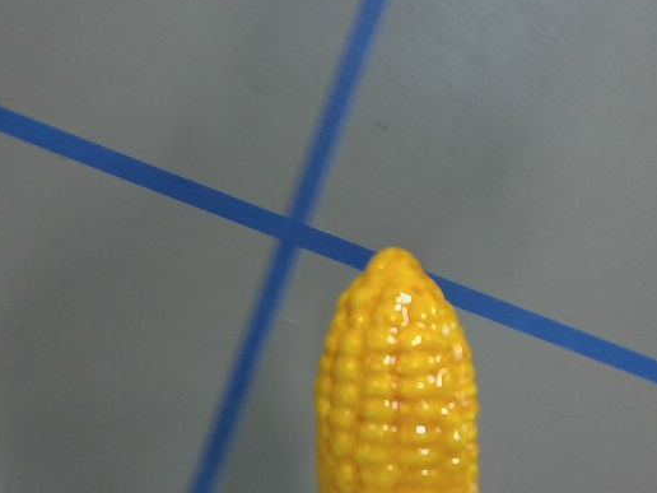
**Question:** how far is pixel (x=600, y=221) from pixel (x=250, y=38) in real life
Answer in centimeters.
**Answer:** Close to 16.8 cm.

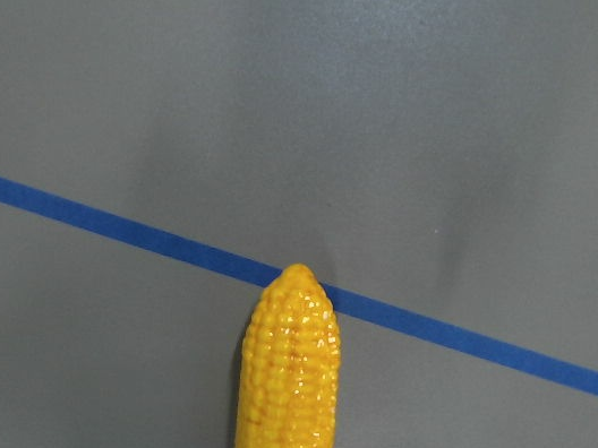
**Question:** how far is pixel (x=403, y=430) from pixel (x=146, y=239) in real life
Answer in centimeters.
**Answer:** Close to 13.5 cm.

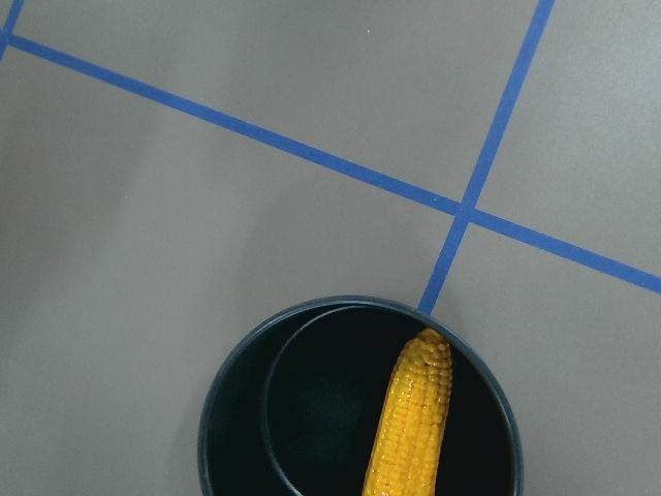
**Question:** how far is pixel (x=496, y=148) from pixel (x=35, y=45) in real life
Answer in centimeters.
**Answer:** Close to 37.4 cm.

